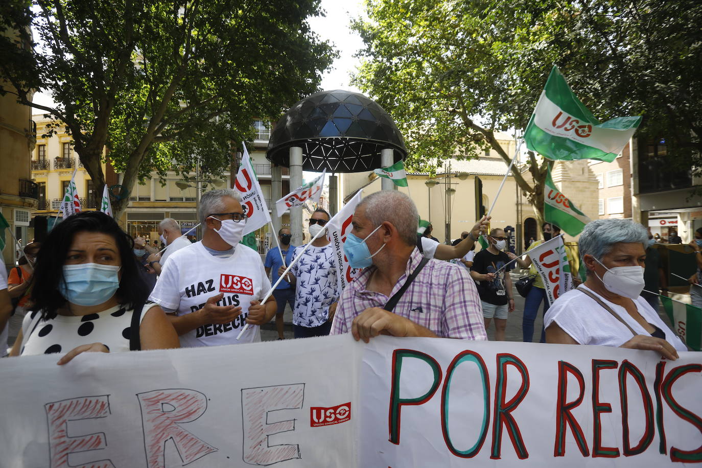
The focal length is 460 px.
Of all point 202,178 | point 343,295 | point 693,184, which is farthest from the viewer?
point 202,178

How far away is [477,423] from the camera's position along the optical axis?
1771mm

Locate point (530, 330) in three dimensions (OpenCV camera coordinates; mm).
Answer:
(2226, 1203, 5680)

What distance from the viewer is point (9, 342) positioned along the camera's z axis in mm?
7156

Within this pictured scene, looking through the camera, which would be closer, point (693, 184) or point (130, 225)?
point (693, 184)

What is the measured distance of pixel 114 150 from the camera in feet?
59.7

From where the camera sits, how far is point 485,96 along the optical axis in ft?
46.1

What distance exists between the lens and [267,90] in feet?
45.9

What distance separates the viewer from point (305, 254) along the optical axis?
4816mm

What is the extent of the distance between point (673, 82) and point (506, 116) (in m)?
4.54

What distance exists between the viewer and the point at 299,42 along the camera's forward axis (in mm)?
13094

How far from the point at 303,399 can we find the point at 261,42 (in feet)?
43.0

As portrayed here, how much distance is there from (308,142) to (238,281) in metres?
8.64

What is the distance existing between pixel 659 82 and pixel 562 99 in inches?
314

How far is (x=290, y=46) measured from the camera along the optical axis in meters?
12.9

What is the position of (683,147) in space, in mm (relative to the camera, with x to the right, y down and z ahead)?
(9157, -2382, 12570)

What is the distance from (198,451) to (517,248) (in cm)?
4082

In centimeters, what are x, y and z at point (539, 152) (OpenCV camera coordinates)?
(151, -65, 366)

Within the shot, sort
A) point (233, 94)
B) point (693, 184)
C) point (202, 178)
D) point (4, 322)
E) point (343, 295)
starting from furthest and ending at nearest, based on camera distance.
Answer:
point (202, 178) → point (693, 184) → point (233, 94) → point (4, 322) → point (343, 295)

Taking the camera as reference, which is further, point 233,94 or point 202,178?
point 202,178

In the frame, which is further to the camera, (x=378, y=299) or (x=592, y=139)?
(x=592, y=139)

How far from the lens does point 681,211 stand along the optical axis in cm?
2245

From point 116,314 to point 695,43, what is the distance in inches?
438
